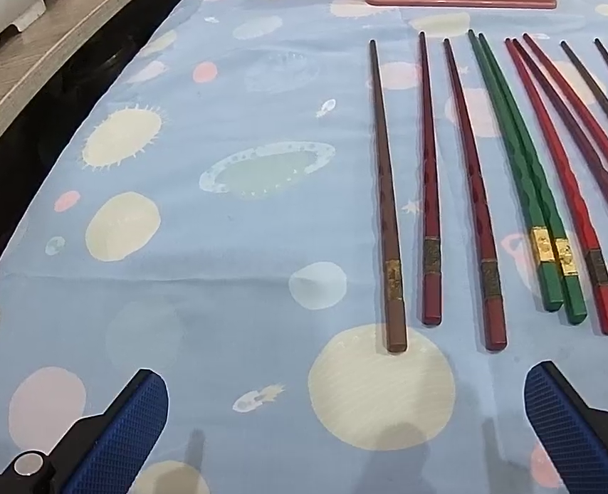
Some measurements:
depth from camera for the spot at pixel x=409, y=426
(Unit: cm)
Around 14.5 centimeters
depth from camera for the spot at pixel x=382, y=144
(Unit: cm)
Around 23.2 centimeters
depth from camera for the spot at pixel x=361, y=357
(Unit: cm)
Around 16.5 centimeters
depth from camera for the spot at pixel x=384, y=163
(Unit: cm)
Around 22.3 centimeters
